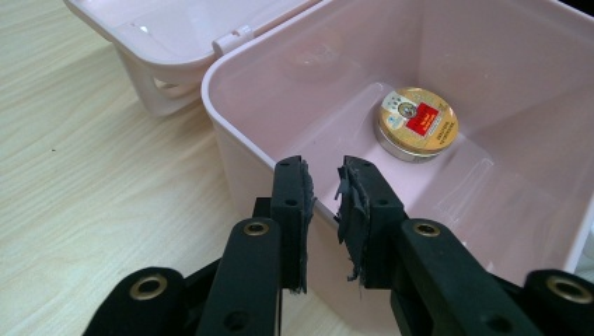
Suppose the camera sits at the origin with axes x right, y down, z forward. Where, in cm, is the white latch?
(-2.7, -6.3, 14.5)
What is the 3D position of the lid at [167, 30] relative to the camera, given as x, y, z in cm with axes x right, y down, z forward?
(-8.4, -8.9, 19.5)
pos of the white handle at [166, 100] relative to cam, x right, y down, z forward, in cm
(-10.4, -5.4, 24.1)
